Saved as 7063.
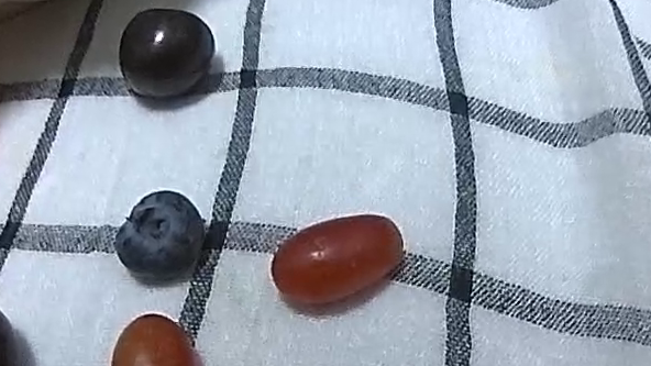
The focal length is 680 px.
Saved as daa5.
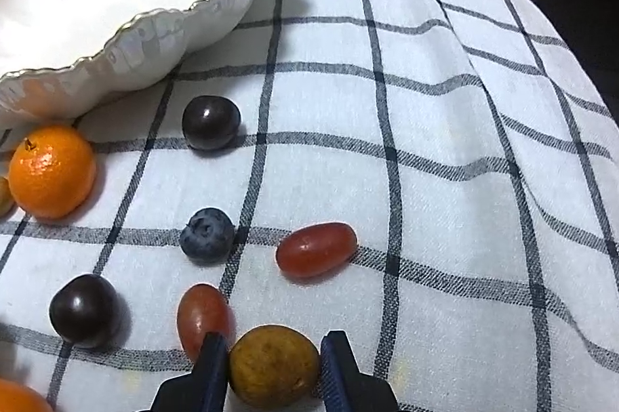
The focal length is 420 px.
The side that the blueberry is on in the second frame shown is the left.
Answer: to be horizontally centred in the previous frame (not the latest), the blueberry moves right.
